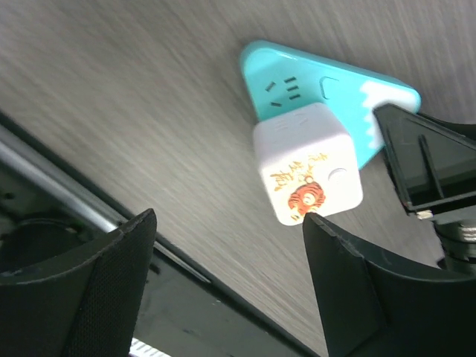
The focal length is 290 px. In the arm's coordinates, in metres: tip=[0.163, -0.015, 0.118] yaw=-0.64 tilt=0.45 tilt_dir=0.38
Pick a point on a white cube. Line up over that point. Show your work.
White cube: pixel (305, 152)
Spot straight below the gripper: (200, 141)
Gap right in the image: about 0.046 m
Gap up in the image: about 0.024 m (measured in the arm's xy plane; from this camera angle, the point appears below the landing spot)
Image right, in the arm's axes = (cos(yaw), sin(yaw)) = (cos(-0.64), sin(-0.64)) = (0.802, -0.597)
Image up, in the arm's axes = (-sin(yaw), cos(yaw)) = (0.597, 0.802)
Move = gap right * image right + gap up * image up = 0.046 * (0.802, -0.597) + 0.024 * (0.597, 0.802) = (0.051, -0.008) m
Goal = tip + move = (0.163, -0.015) + (0.051, -0.008) = (0.214, -0.023) m
Length of the move = sqrt(0.051^2 + (-0.008)^2) = 0.052 m
Lined up before moving (within 0.02 m)? 0.052 >= 0.02, so no
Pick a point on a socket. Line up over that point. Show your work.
Socket: pixel (286, 79)
Spot straight below the gripper: (200, 141)
Gap right in the image: about 0.056 m
Gap up in the image: about 0.053 m
Image right, in the arm's axes = (cos(yaw), sin(yaw)) = (cos(-0.64), sin(-0.64)) = (0.802, -0.597)
Image up, in the arm's axes = (-sin(yaw), cos(yaw)) = (0.597, 0.802)
Move = gap right * image right + gap up * image up = 0.056 * (0.802, -0.597) + 0.053 * (0.597, 0.802) = (0.077, 0.009) m
Goal = tip + move = (0.163, -0.015) + (0.077, 0.009) = (0.240, -0.006) m
Length of the move = sqrt(0.077^2 + 0.009^2) = 0.078 m
Lined up before moving (within 0.02 m)? 0.078 >= 0.02, so no
